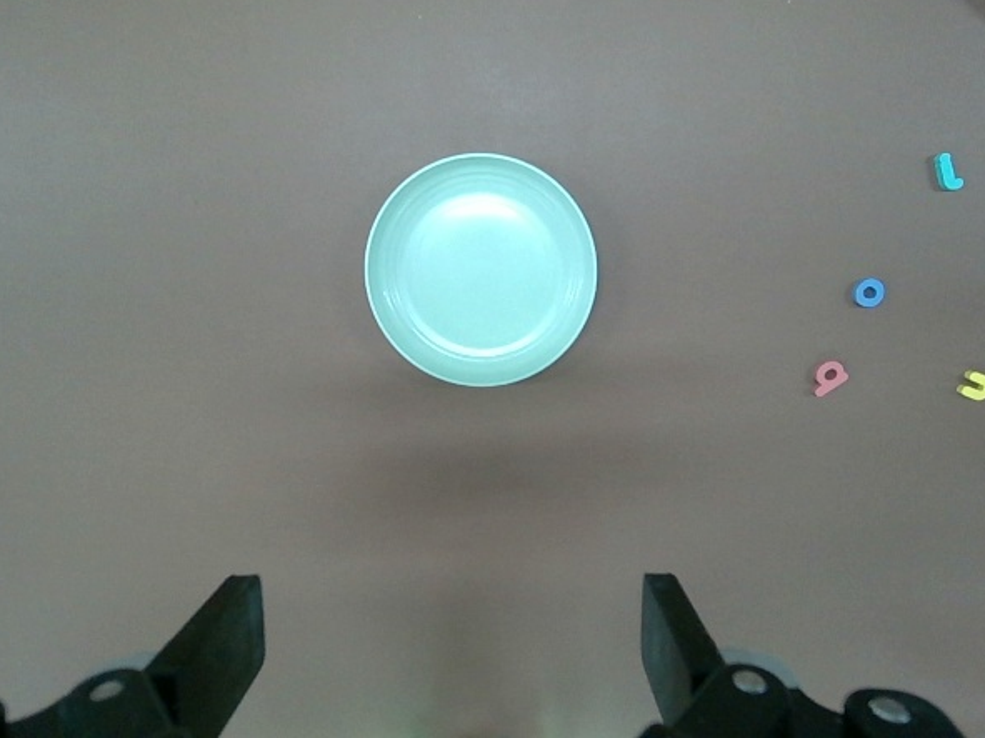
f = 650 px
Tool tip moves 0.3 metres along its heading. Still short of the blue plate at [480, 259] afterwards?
Yes.
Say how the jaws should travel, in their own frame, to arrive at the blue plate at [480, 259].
Left by 0.003 metres, up by 0.102 metres, forward by 0.410 metres.
